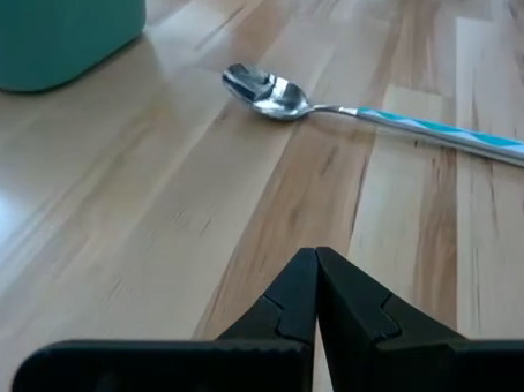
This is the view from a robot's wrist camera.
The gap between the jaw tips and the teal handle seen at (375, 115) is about 4.9 in.
